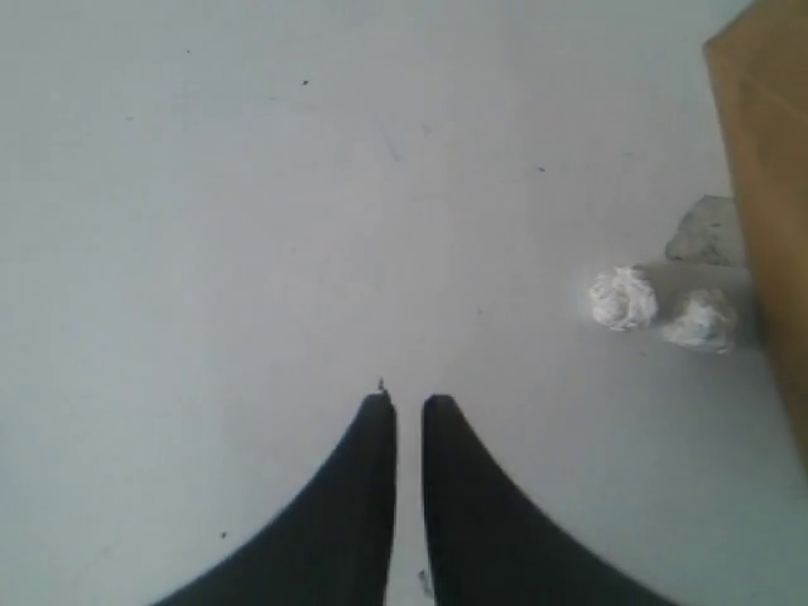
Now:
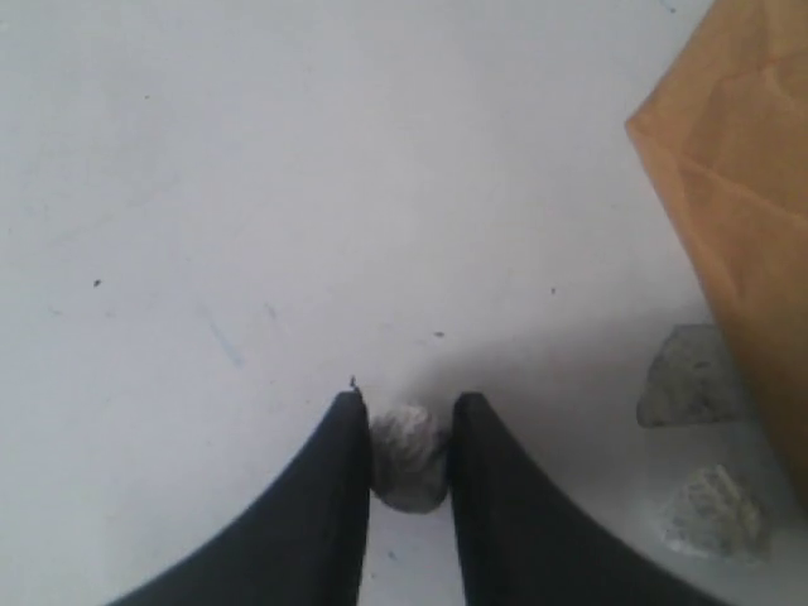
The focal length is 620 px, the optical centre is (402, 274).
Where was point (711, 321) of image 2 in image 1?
[730, 195]
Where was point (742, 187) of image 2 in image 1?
[779, 97]
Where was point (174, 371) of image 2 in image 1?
[346, 155]
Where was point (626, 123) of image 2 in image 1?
[704, 44]
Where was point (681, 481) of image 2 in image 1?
[685, 297]
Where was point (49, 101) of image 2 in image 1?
out of view
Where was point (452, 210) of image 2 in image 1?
[565, 80]
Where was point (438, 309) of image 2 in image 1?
[541, 150]
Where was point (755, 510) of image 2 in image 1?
[735, 315]
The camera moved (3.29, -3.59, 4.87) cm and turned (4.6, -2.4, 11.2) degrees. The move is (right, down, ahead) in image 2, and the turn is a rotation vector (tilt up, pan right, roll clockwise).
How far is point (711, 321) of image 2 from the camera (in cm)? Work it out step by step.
In image 1: (730, 195)
Lens distortion: small
Without the rotation = (730, 195) rotated by (-4.6, 2.4, -11.2) degrees = (743, 178)
Disparity in y = 178 - 321 = -143 px
Pixels from centre = 178 - 274 = -96 px
Depth = (focal length * move down - pixels from centre * move ahead) / disparity = (620 * (-3.59) - (-96) * 4.87) / (-143) = (-2225.8 - (-467.52)) / (-143) = -1758.28 / (-143) = 12.3 cm
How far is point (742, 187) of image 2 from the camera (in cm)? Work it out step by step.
In image 1: (779, 97)
Lens distortion: small
Without the rotation = (779, 97) rotated by (-4.6, 2.4, -11.2) degrees = (768, 74)
Disparity in y = 74 - 187 = -113 px
Pixels from centre = 74 - 274 = -200 px
Depth = (focal length * move down - pixels from centre * move ahead) / disparity = (620 * (-3.59) - (-200) * 4.87) / (-113) = (-2225.8 - (-974)) / (-113) = -1251.8 / (-113) = 11.1 cm
